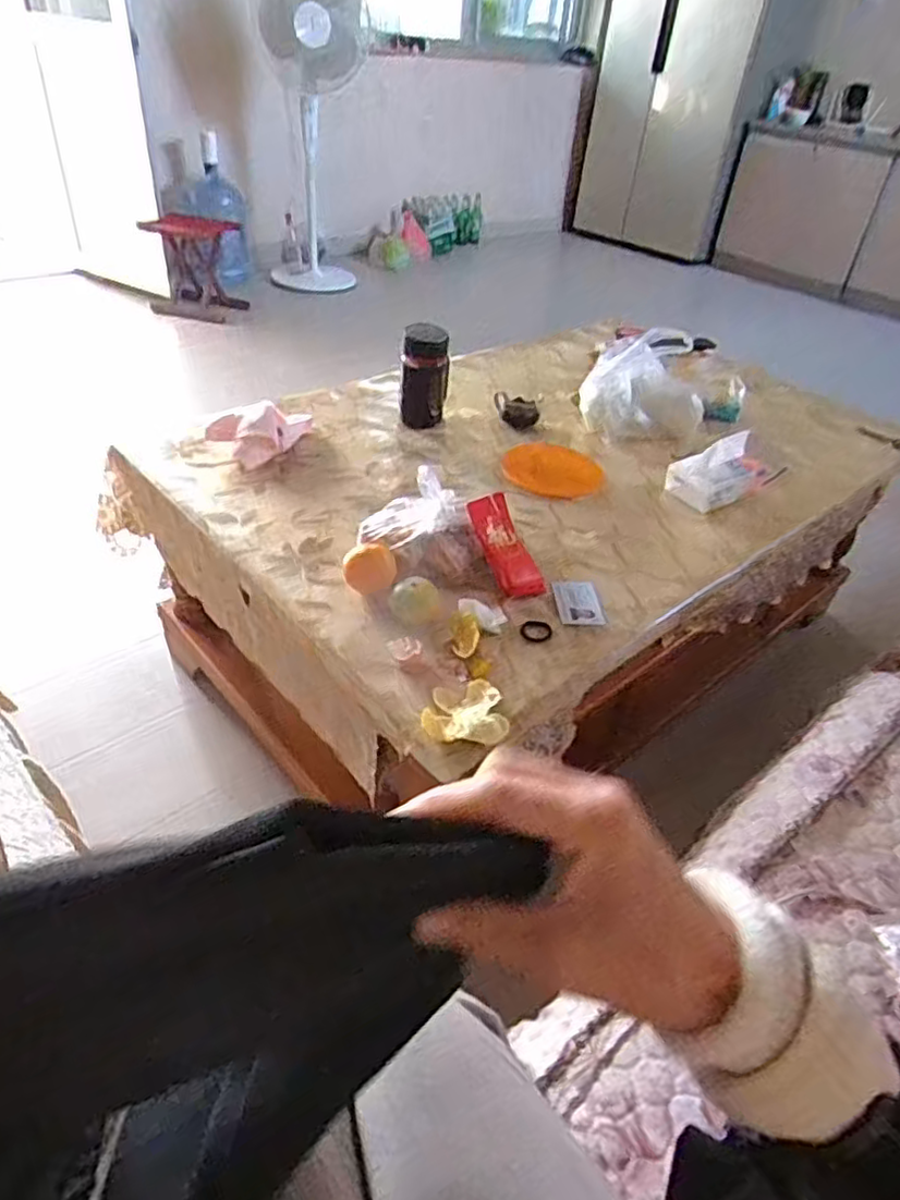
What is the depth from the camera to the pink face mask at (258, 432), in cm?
113.6
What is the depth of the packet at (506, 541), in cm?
90.9
